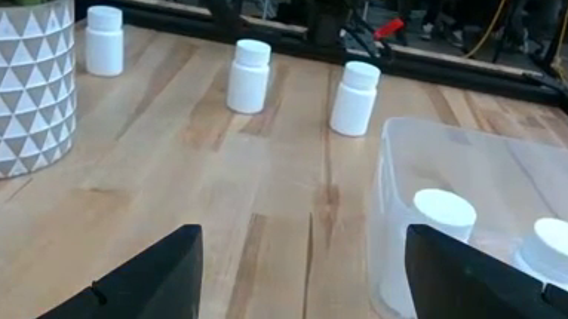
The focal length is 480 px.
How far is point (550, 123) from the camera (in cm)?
65.7
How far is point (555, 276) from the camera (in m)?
0.252
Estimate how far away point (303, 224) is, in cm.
36.8
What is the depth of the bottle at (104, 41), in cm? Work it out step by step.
Actual span ≈ 7.7 cm
Edge pixels: (104, 6), (104, 76)
Span in the image = 76 - 6 = 70 px
Depth = focal length * actual span / span in the image = 480 * 7.7 / 70 = 52.8 cm
